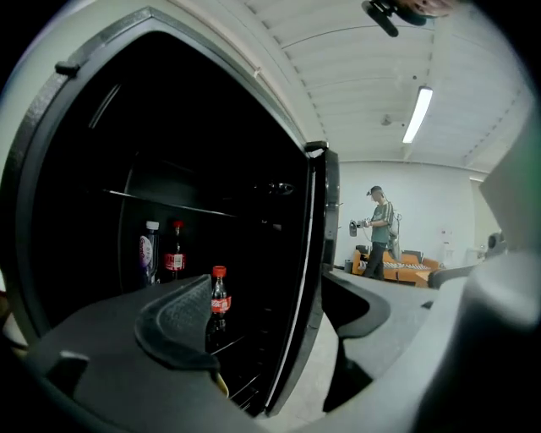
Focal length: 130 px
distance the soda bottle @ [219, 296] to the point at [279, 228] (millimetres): 195
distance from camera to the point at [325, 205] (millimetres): 243
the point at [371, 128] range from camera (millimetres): 1764
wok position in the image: Not in frame.
